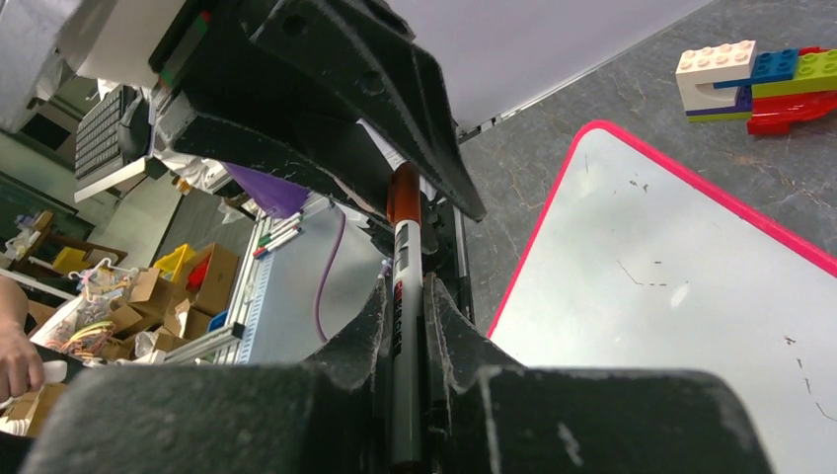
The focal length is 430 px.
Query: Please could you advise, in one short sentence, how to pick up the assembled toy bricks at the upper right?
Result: Grip them gently around the sides so that the bricks don't come apart.
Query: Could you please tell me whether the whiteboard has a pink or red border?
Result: Yes, it does.
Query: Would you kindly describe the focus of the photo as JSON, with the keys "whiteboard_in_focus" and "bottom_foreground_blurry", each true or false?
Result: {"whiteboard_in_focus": true, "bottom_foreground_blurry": true}
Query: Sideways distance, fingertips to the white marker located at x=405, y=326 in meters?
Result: For the fingers to line up with the white marker located at x=405, y=326, the hand should shift 0.001 m to the left.
